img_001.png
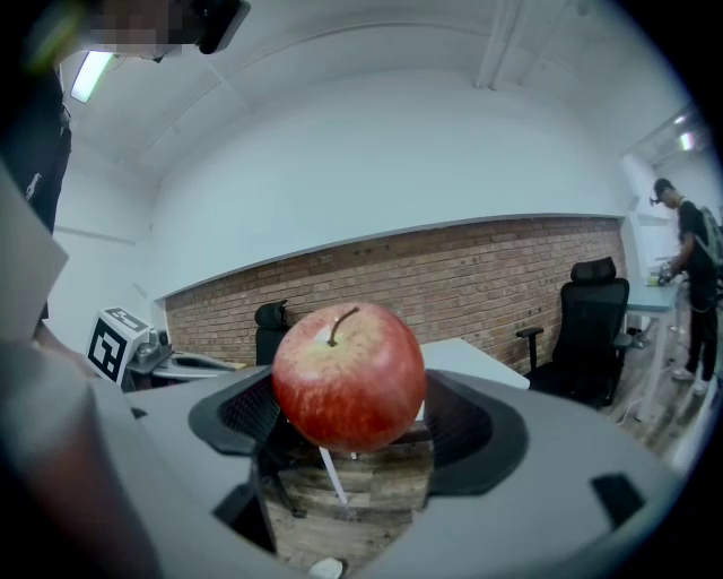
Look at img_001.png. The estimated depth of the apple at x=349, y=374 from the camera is 5.5 cm.
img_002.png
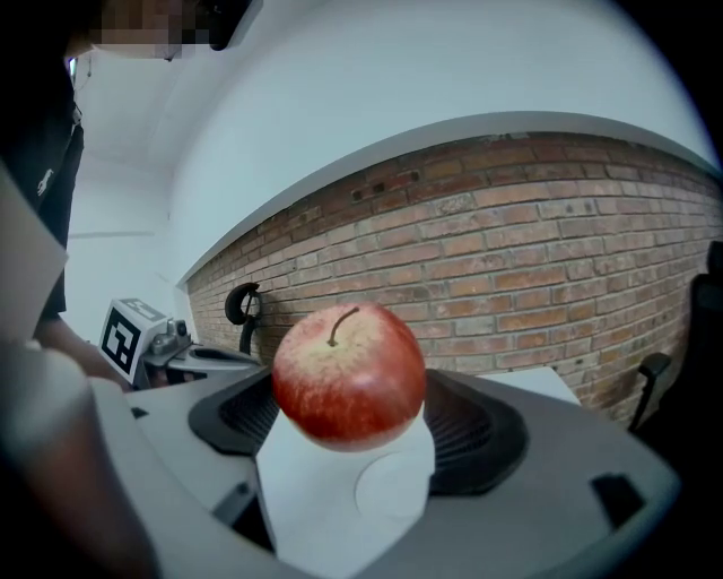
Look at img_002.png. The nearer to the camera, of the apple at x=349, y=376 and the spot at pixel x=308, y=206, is the apple at x=349, y=376.
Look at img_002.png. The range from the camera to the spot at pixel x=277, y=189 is 48.5 cm.
